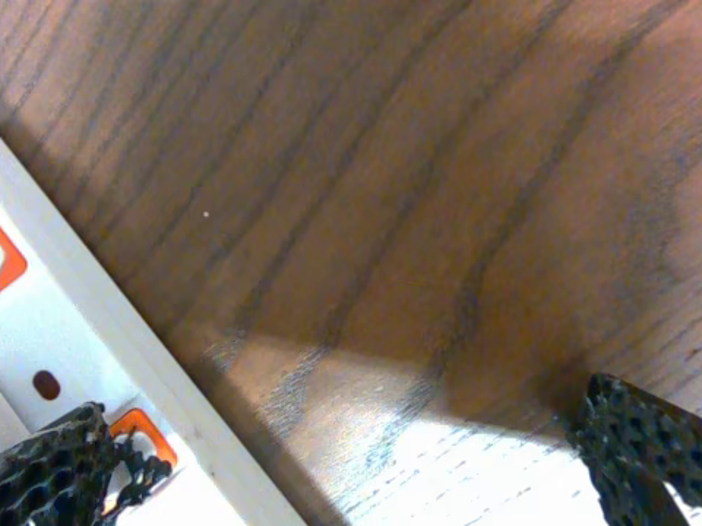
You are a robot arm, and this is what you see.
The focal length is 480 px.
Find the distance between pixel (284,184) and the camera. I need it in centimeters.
10.6 centimeters
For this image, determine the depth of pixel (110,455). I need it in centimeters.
9.7 centimeters
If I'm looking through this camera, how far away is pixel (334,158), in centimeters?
10.3 centimeters
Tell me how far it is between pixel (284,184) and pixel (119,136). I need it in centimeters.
4.4 centimeters
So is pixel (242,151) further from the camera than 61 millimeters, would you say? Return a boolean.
true
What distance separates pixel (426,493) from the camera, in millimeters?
109 millimeters
